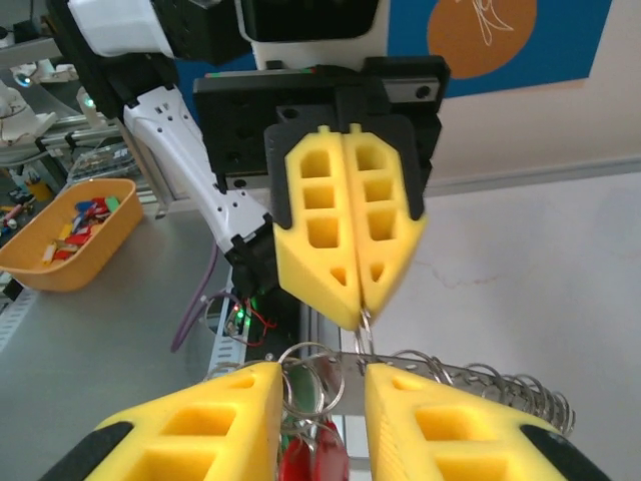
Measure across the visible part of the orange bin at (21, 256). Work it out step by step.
Physical size ~ 24.7 cm
Opposite edges: (25, 284), (132, 182)
Size in pixels = sqrt((132 - 25)**2 + (284 - 182)**2) = 148 px
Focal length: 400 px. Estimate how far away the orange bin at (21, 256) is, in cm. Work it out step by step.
Distance = focal length * physical size / size in pixels = 400 * 24.7 / 148 = 66.8 cm
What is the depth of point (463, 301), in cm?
52.4
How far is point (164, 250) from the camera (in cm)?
69.3
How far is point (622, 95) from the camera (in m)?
0.677
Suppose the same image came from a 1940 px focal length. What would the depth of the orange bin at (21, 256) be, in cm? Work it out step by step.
Distance = focal length * physical size / size in pixels = 1940 * 24.7 / 148 = 323.8 cm
